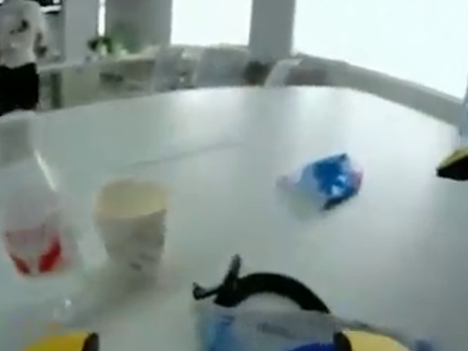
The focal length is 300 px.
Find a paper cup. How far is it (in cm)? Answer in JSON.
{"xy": [132, 205], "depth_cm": 27.0}
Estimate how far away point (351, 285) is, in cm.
29.2
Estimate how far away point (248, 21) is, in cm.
301.8
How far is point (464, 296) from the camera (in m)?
0.264
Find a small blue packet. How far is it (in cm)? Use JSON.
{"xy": [330, 180], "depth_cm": 46.6}
